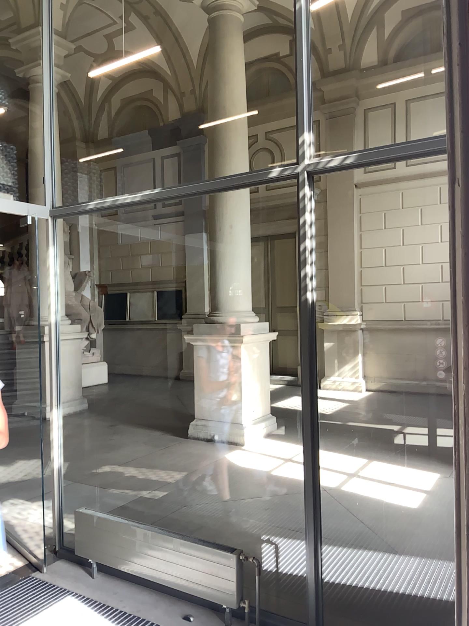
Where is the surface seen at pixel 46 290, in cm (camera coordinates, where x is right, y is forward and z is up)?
(-129, 360, 10)

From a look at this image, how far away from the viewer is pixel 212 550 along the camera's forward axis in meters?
2.77

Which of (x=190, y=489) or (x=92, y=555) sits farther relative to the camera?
(x=190, y=489)

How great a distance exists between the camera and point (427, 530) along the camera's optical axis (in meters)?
3.69

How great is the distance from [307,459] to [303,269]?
3.08 feet

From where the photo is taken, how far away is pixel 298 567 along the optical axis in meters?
3.28

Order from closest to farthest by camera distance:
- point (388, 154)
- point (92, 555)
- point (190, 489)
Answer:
point (388, 154) < point (92, 555) < point (190, 489)

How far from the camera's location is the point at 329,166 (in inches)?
99.6

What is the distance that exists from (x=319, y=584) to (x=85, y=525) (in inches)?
58.7

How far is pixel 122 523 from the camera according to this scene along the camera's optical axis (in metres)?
3.08

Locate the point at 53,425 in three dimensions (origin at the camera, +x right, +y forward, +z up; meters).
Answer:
(-1.23, 3.56, -0.81)

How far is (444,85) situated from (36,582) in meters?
3.38

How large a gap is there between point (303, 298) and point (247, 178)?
73 cm

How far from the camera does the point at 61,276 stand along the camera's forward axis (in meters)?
3.64

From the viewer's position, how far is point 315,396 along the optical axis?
2.54 m

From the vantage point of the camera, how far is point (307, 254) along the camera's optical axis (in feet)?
8.18

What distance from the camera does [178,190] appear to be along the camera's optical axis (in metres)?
2.97

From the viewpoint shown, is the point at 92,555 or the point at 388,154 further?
the point at 92,555

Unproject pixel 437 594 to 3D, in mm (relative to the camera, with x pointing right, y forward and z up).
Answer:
(1151, 2947, -1626)

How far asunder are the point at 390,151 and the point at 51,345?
2.48m

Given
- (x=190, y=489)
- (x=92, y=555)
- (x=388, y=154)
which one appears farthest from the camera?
(x=190, y=489)

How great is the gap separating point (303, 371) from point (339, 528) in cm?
184
